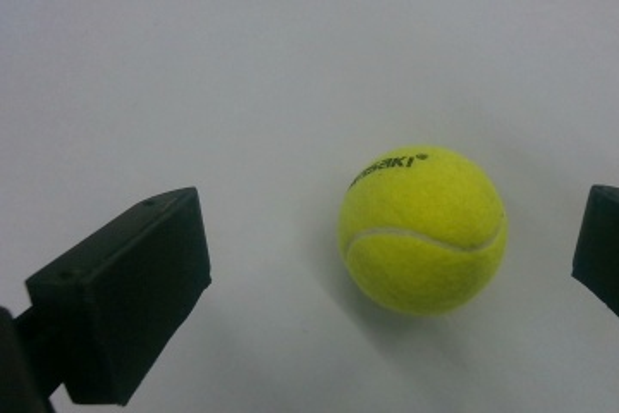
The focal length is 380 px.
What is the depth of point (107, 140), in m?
0.196
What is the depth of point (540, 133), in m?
0.215
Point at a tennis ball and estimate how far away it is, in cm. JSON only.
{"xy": [423, 224], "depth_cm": 12.2}
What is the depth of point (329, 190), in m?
0.193
